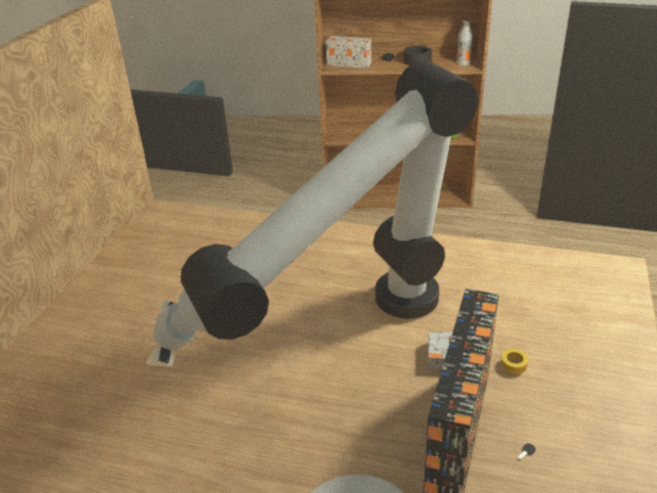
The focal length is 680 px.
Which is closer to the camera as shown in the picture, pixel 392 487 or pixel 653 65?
pixel 392 487

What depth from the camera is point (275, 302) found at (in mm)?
1463

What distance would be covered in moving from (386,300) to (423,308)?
0.078 m

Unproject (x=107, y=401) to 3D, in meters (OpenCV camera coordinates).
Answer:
(-0.402, 0.282, 1.251)

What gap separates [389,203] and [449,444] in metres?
2.037

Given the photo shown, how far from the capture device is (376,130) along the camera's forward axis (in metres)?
1.141

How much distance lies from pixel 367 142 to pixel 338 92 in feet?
5.770

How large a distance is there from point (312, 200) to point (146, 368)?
1.657ft

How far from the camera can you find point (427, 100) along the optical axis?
45.39 inches

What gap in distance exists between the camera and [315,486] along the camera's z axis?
107.9 cm

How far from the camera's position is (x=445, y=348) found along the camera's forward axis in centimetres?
127.9

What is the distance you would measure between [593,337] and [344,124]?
1.787 metres

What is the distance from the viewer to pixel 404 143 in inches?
45.10

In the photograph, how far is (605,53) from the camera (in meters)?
2.361

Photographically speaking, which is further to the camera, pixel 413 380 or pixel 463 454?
pixel 413 380

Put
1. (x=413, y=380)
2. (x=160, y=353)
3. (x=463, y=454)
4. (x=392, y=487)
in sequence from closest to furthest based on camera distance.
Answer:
1. (x=463, y=454)
2. (x=392, y=487)
3. (x=160, y=353)
4. (x=413, y=380)

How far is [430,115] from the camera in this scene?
1.157m

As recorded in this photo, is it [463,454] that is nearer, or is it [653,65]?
[463,454]

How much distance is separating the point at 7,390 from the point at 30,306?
0.207m

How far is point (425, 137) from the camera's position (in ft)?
3.922

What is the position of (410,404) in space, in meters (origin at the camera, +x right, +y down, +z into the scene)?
(0.147, 0.284, 1.210)

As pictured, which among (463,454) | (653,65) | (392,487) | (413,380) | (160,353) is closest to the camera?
(463,454)

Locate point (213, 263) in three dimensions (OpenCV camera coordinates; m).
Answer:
(-0.173, 0.026, 1.032)
